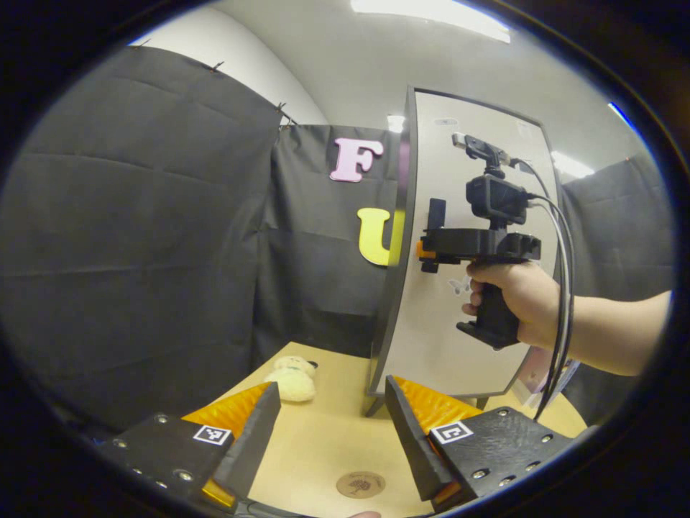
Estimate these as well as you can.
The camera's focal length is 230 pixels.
Question: Depth to the wooden table at (325, 431), please. (Unit: inches) No need to be exact. Write numbers in words.
Answer: seventeen inches

Question: Please compare the spot at (415, 101) and the spot at (343, 224) and say which is nearer to the camera.
Answer: the spot at (415, 101)

Question: How far does the camera sit from the spot at (216, 324)? (Unit: inches) No need to be exact. Write numbers in words.
Answer: thirty-three inches

Question: Compare the depth of the spot at (241, 315) and the spot at (410, 317). Which is farther?
Answer: the spot at (241, 315)

Question: Is the camera more than 20 inches away from the spot at (361, 389)? Return a boolean.
Answer: true

Question: What's the distance to the spot at (246, 255) from the camera position? (Unit: inches) No need to be exact. Write numbers in words.
Answer: thirty-nine inches

